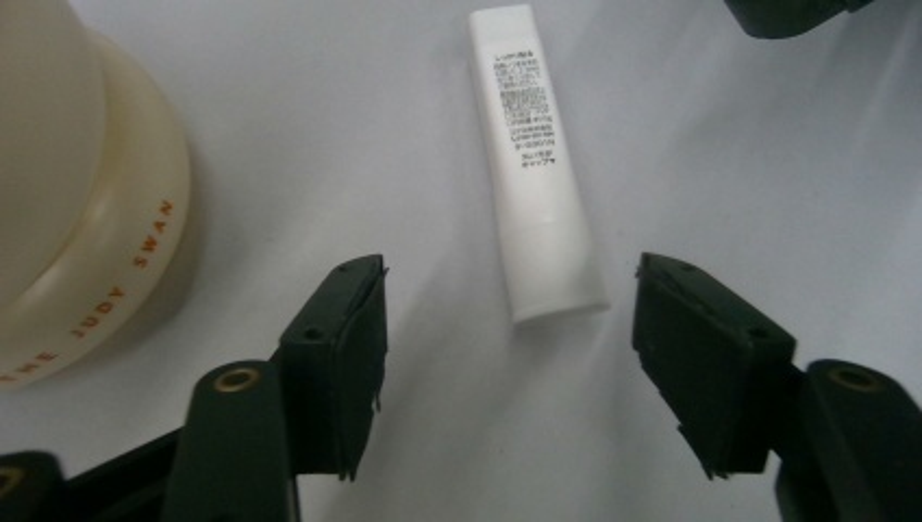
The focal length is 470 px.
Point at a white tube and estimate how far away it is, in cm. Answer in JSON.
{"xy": [538, 164], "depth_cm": 12.0}
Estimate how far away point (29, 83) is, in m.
0.08
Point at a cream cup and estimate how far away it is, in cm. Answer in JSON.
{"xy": [77, 183], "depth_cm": 9.4}
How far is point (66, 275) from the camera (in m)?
0.10
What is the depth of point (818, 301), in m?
0.13
